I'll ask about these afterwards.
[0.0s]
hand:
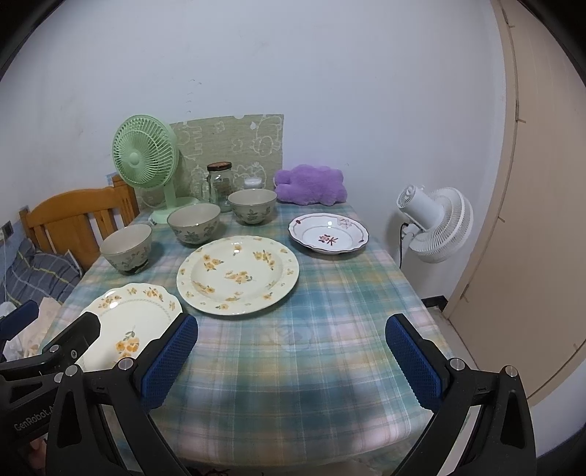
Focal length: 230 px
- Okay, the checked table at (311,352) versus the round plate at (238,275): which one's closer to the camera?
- The checked table is in front.
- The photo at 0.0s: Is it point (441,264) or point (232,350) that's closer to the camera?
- Point (232,350).
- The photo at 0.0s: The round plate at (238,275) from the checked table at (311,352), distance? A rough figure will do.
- About 19 cm, straight-line.
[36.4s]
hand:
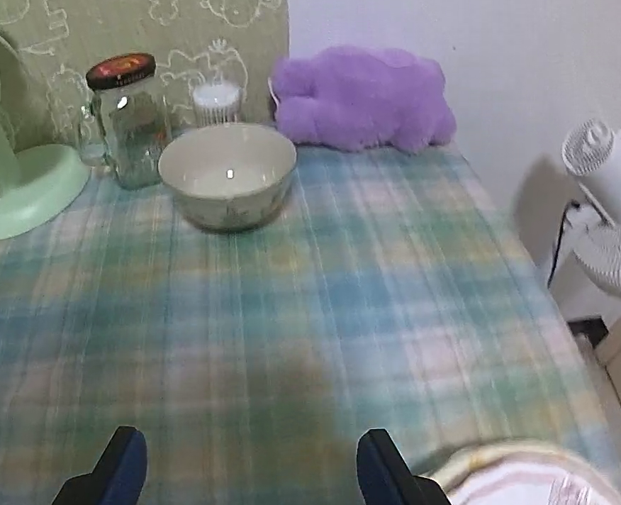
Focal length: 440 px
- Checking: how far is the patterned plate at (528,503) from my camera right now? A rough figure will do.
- Close to 21 cm.
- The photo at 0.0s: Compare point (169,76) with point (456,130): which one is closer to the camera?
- Point (169,76) is the nearer one.
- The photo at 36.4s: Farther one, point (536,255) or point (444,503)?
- Looks like point (536,255).
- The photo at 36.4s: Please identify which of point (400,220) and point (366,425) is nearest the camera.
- Pretty sure it's point (366,425).
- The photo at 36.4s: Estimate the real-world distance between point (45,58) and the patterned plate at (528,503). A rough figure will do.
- About 65 cm apart.
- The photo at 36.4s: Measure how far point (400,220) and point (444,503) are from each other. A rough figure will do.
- They're about 37 cm apart.
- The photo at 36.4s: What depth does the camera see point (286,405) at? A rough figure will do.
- I'd say 29 cm.
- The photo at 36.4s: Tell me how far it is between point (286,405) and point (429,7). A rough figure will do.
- I'd say 51 cm.
